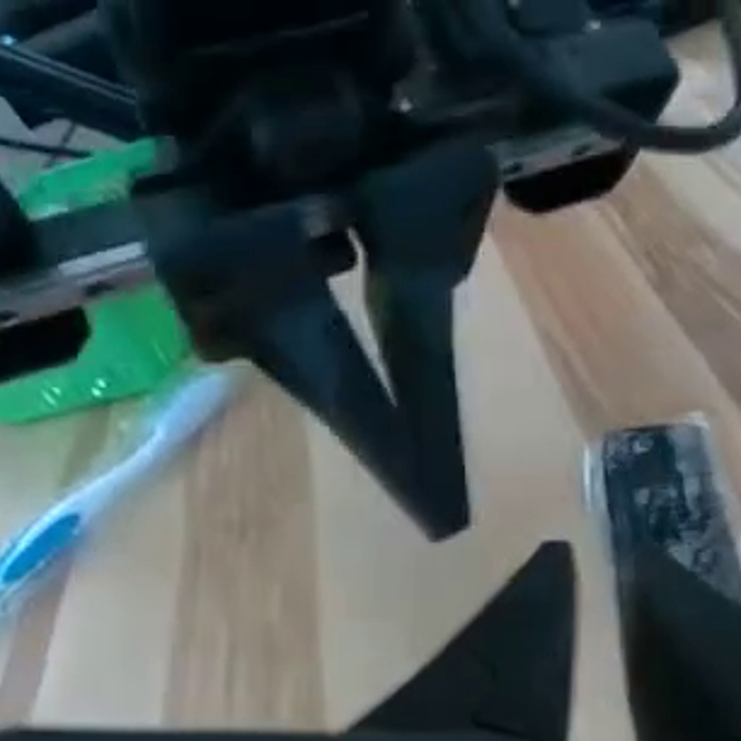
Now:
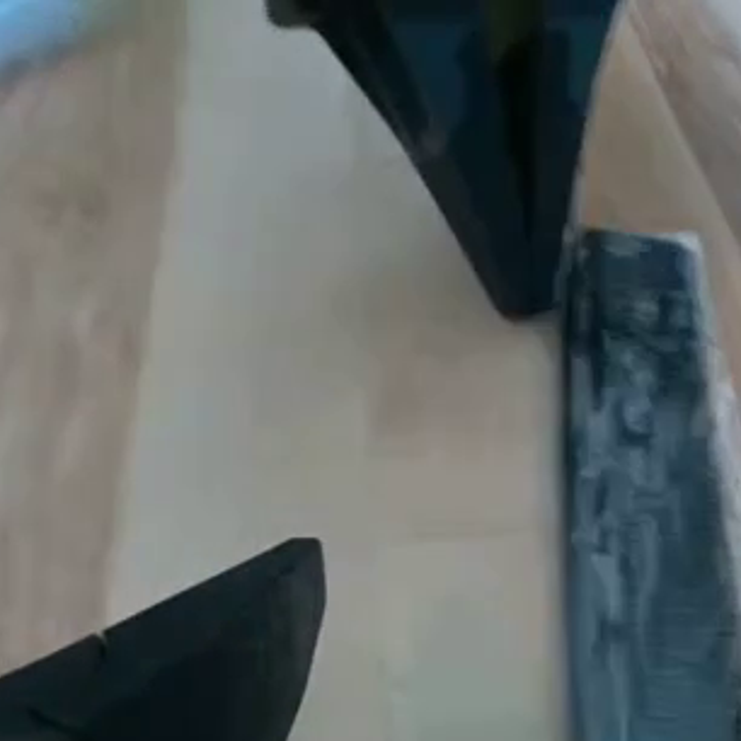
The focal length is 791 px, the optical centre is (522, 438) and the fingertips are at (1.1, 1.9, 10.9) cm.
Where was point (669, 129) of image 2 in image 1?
[665, 322]
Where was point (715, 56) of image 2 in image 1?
[690, 245]
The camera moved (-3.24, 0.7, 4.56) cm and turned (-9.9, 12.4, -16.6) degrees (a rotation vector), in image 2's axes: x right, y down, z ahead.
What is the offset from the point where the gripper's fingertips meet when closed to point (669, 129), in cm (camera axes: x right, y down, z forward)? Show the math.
In image 1: (665, 322)
Lens distortion: small
With the camera's turn undone = (665, 322) rotated by (9.9, -12.4, 16.6) degrees = (544, 205)
Parallax in x = 544 - 669 = -125 px
Pixels from centre = 544 - 522 = 22 px
Depth = (focal length * move right - pixels from centre * move ahead) / parallax = (791 * (-3.24) - 22 * 4.56) / (-125) = (-2562.84 - 100.32) / (-125) = -2663.16 / (-125) = 21.3 cm
Right of the camera = (x - centre x) * depth / focal length = (669 - 522) * 21.3 / 791 = 4.0 cm
Down from the camera = (y - centre y) * depth / focal length = (129 - 438) * 21.3 / 791 = -8.3 cm
Offset = (right, down, depth) - fingertips = (4.0, -8.3, 21.3) - (1.1, 1.9, 10.9) = (2.9, -10.2, 10.4) cm
Between the fingers? no
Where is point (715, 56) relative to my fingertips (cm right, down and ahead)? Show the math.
In image 1: (690, 245)
Lens distortion: small
With the camera's turn undone = (690, 245) rotated by (9.9, -12.4, 16.6) degrees = (592, 136)
Parallax in x = 592 - 715 = -123 px
Pixels from centre = 592 - 522 = 70 px
Depth = (focal length * move right - pixels from centre * move ahead) / parallax = (791 * (-3.24) - 70 * 4.56) / (-123) = (-2562.84 - 319.2) / (-123) = -2882.04 / (-123) = 23.4 cm
Right of the camera = (x - centre x) * depth / focal length = (715 - 522) * 23.4 / 791 = 5.7 cm
Down from the camera = (y - centre y) * depth / focal length = (56 - 438) * 23.4 / 791 = -11.3 cm
Offset = (right, down, depth) - fingertips = (5.7, -11.3, 23.4) - (1.1, 1.9, 10.9) = (4.6, -13.2, 12.5) cm
Between the fingers? no
